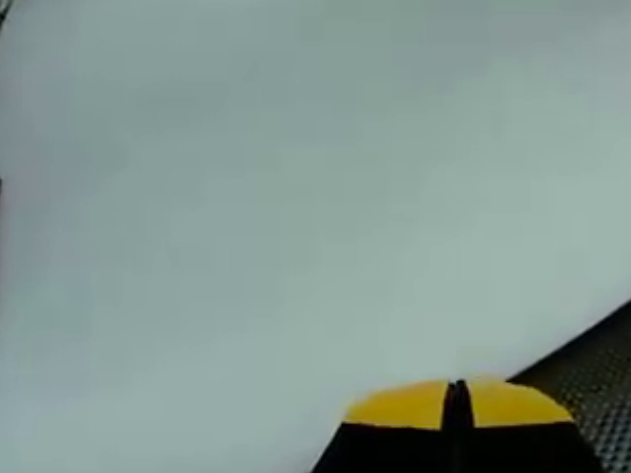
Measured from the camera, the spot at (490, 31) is 0.16 m away.
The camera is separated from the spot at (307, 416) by 0.14 m.
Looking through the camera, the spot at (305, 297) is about 0.15 m away.
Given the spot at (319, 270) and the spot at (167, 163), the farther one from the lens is the spot at (167, 163).
